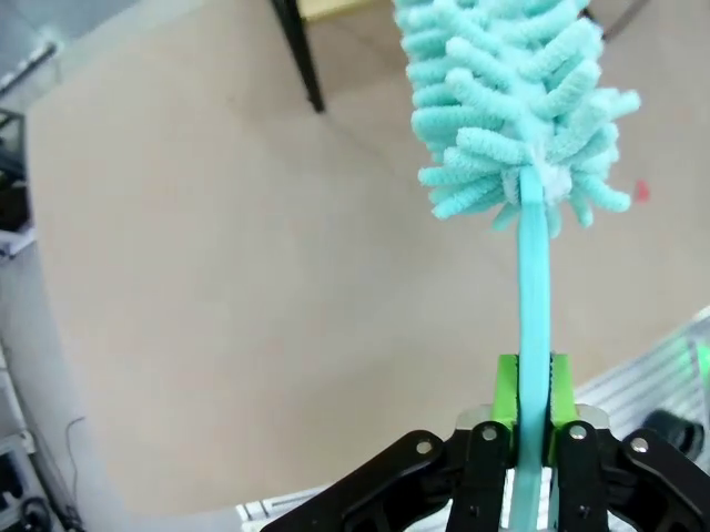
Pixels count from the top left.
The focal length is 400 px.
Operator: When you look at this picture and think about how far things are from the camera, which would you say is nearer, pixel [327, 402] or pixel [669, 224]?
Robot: pixel [327, 402]
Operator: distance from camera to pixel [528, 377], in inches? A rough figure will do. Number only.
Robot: 5
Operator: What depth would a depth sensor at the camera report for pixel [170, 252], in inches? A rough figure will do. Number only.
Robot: 15
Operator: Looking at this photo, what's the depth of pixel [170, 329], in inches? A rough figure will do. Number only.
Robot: 14
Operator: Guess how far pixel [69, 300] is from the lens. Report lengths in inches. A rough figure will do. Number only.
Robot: 14
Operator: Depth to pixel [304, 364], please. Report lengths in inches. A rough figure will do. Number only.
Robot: 15
